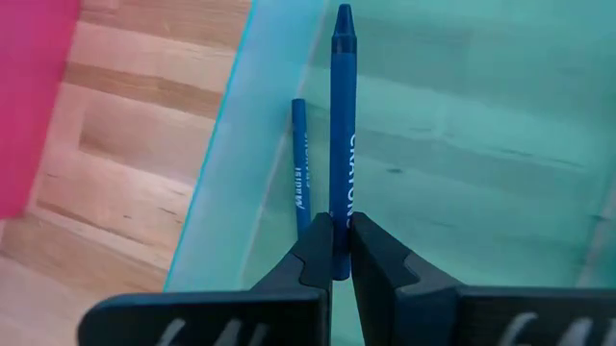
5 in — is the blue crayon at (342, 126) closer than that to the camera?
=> Yes
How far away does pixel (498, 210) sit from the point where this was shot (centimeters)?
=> 16 cm
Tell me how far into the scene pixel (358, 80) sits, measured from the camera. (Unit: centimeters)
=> 18 cm
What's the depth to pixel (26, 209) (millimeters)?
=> 222 mm
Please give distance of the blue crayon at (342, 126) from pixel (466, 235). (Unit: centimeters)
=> 11 cm
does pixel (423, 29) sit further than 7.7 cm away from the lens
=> Yes
